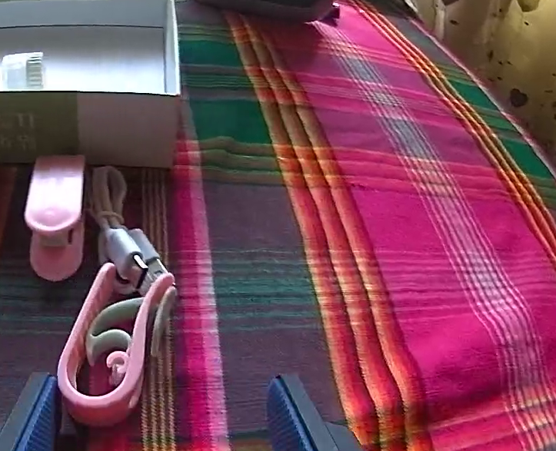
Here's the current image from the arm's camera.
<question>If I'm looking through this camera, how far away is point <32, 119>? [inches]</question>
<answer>Somewhere near 6.2 in.</answer>
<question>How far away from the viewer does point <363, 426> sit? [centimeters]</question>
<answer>13.4 cm, roughly.</answer>
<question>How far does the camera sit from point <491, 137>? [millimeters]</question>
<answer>Roughly 295 mm.</answer>
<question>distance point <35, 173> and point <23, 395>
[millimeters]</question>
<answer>81 mm or so.</answer>
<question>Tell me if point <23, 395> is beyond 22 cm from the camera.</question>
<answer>no</answer>
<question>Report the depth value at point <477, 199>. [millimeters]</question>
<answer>Estimated at 238 mm.</answer>
